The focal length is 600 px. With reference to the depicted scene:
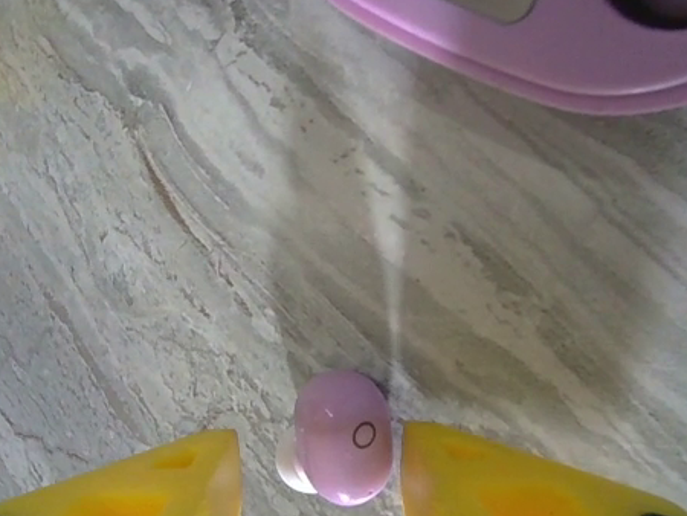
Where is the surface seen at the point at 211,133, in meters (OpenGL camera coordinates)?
(-0.024, 0.023, -0.106)

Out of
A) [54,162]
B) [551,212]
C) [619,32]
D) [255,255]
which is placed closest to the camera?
[619,32]

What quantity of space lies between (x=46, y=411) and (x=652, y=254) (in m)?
0.162

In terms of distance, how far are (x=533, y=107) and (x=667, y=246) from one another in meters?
0.023

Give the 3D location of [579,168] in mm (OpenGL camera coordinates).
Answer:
(29, 11, -75)

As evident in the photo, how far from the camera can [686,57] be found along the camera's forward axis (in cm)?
5.1

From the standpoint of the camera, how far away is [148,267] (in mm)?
126

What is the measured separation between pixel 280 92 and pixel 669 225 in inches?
2.32

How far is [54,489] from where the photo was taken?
0.071 m

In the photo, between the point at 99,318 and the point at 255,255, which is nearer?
the point at 255,255

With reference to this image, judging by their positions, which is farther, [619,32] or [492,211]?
[492,211]

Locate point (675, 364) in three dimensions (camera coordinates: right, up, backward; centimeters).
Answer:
(4.1, -1.3, -7.6)

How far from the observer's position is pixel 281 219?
103mm

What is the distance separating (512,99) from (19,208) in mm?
127

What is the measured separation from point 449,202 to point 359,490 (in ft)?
0.152

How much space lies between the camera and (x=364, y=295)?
98 mm

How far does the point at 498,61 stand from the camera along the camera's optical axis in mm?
59

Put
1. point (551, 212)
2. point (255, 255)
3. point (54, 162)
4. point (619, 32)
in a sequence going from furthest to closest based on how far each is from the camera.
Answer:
point (54, 162), point (255, 255), point (551, 212), point (619, 32)

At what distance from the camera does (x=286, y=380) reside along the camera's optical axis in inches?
4.46

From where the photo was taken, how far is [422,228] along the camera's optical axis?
0.089m

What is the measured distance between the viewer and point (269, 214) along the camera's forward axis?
0.341 feet

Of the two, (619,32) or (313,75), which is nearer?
(619,32)

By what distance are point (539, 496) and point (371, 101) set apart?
57 mm
